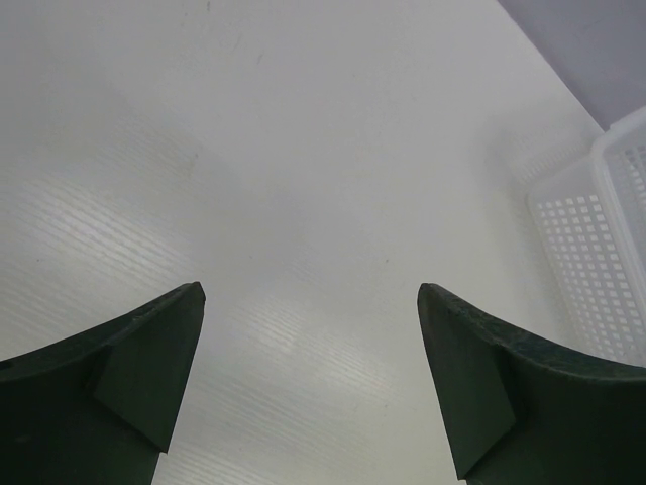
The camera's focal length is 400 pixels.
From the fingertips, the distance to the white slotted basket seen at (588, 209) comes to 14 in.
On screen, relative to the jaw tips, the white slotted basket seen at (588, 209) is higher.
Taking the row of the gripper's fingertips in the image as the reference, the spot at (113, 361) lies below it.
